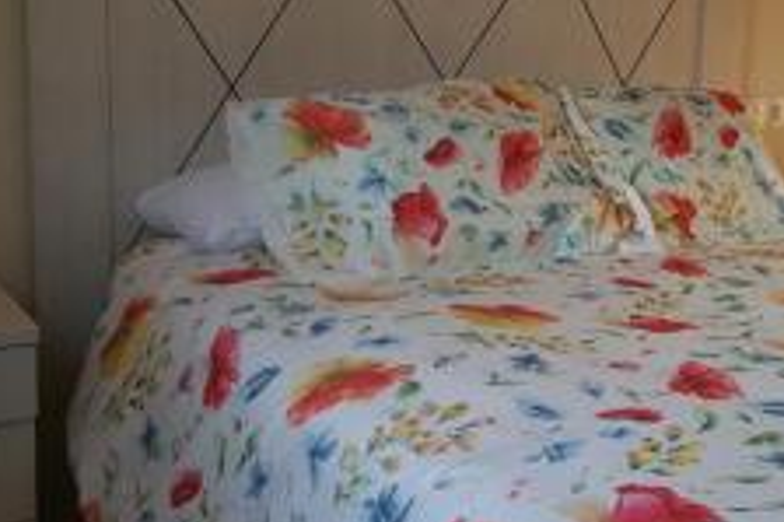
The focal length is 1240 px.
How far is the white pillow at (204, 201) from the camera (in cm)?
205.9
